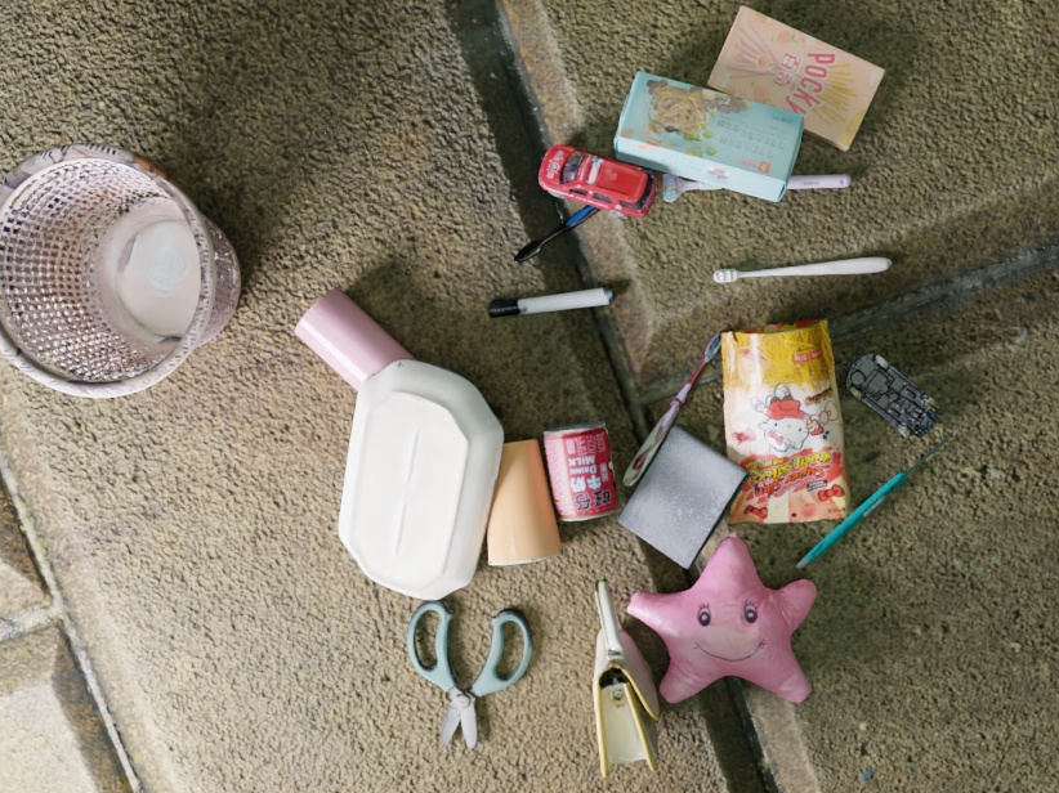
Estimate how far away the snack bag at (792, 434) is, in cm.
120.6
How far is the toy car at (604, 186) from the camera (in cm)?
118.1
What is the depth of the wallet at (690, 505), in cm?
121.9
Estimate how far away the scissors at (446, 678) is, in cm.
127.0
